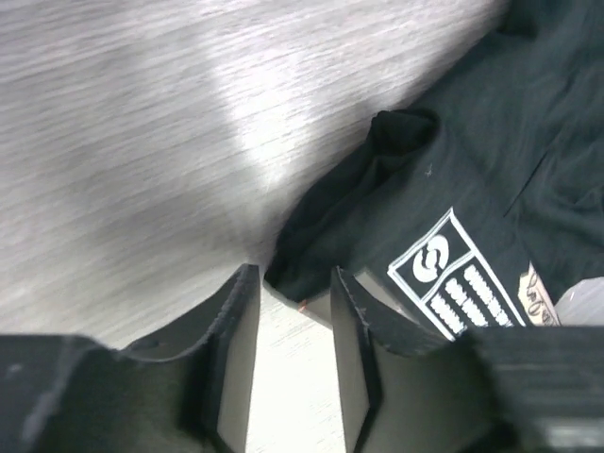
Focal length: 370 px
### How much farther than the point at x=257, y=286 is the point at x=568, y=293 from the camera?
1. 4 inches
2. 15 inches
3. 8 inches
3.

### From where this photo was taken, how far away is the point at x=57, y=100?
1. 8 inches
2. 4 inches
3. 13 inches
2.

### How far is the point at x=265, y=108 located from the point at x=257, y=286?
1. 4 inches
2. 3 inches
2.

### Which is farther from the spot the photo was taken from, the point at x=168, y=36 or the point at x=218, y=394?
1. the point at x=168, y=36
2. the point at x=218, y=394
1.

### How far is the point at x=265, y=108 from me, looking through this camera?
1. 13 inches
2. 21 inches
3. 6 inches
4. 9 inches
3.

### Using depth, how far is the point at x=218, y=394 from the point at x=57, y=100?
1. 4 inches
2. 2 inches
1.

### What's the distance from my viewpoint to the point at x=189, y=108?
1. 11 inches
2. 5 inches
2.

